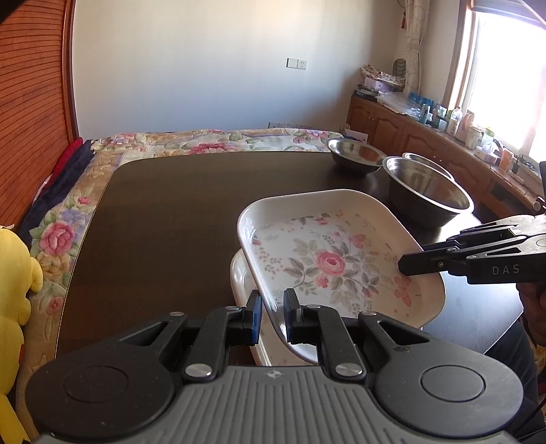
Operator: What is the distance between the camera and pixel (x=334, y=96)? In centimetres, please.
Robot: It's roughly 202.6 cm from the lens.
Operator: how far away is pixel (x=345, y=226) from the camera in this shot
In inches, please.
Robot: I'd estimate 8.8 in.
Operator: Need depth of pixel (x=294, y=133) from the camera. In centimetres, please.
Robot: Pixel (x=294, y=133) sits about 138.4 cm away.
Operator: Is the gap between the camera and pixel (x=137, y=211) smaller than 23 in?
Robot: yes
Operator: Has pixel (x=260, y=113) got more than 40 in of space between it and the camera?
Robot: yes
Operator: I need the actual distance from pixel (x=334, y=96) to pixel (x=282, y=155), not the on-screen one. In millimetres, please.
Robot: 1982 mm
